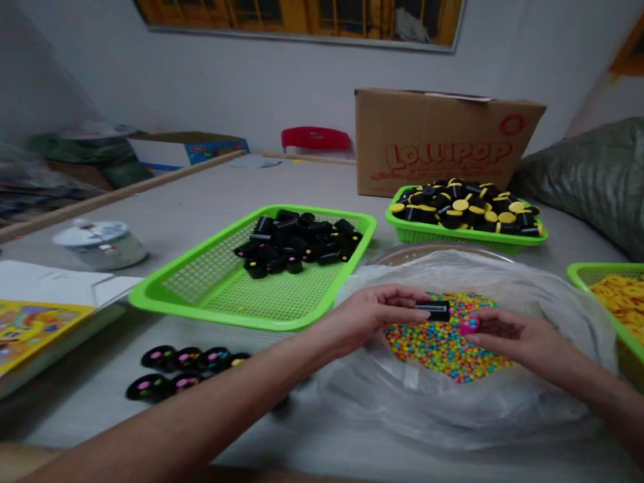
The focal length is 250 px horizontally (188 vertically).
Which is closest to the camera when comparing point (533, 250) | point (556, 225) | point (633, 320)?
point (633, 320)

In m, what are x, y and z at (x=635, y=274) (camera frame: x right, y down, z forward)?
(0.561, 0.084, 0.316)

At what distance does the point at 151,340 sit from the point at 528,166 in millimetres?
1114

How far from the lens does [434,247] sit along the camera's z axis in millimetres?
444

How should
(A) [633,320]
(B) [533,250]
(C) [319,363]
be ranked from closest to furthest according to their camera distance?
(C) [319,363], (A) [633,320], (B) [533,250]

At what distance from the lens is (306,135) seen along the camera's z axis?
1.725 meters

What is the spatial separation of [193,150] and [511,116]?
1534 millimetres

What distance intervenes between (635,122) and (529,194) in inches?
14.72

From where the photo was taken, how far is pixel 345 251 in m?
0.534

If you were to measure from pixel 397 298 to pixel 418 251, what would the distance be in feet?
0.596

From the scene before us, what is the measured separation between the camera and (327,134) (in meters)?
1.774

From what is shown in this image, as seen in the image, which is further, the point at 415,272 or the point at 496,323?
the point at 415,272

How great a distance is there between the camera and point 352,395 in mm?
299

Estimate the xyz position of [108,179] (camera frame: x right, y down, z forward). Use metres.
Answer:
(-1.060, -0.437, 1.732)

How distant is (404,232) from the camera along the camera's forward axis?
1.773 feet

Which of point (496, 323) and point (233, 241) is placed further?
point (233, 241)

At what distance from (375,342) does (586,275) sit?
417mm

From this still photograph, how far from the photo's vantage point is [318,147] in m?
1.844

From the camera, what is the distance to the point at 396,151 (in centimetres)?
67.8

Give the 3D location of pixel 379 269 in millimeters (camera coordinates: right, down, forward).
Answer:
(80, 54, 353)

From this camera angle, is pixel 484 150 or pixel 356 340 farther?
pixel 484 150

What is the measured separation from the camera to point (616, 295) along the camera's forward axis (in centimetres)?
30.9

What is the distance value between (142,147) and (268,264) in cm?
152.4
